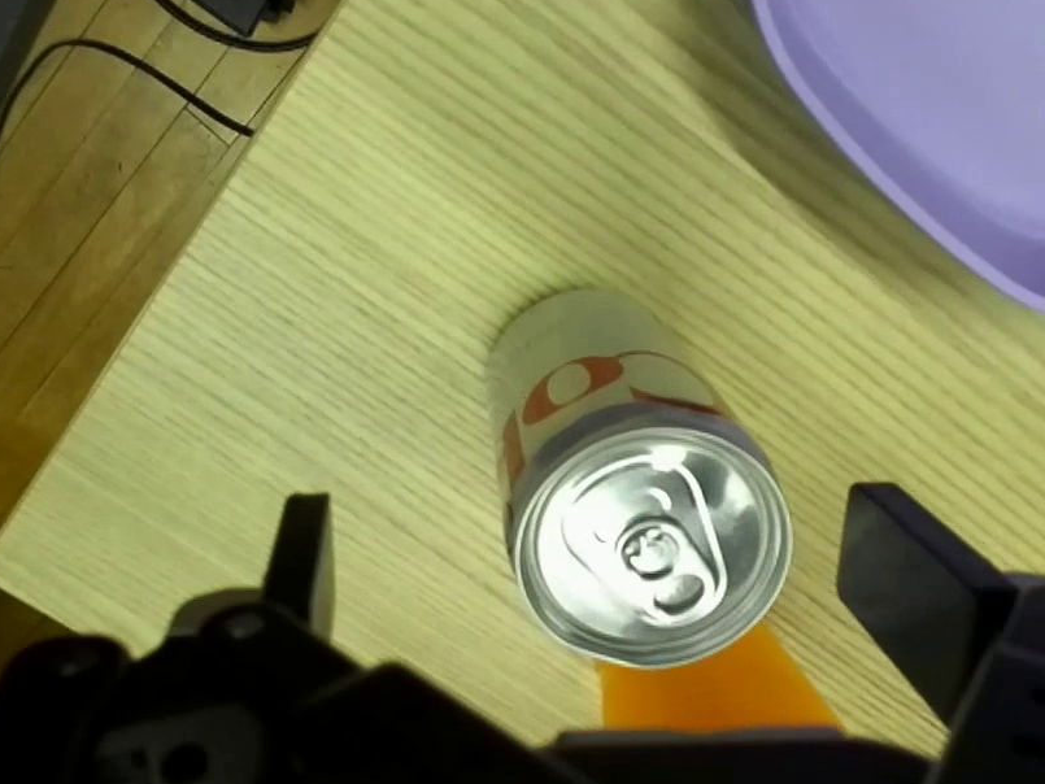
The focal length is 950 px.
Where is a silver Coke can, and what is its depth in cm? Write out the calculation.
Position in the image: (645, 505)
Endpoints: (513, 566), (721, 404)
Apparent span = √((721 − 513)² + (566 − 404)²) = 264 px
Actual span ≈ 5.5 cm
Depth = focal length × actual span ÷ apparent span = 950 × 5.5 ÷ 264 = 19.8 cm
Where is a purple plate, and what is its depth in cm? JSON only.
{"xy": [1015, 83], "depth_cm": 24.7}
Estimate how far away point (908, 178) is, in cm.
24.9
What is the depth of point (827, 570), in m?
0.307
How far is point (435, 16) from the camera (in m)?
0.246
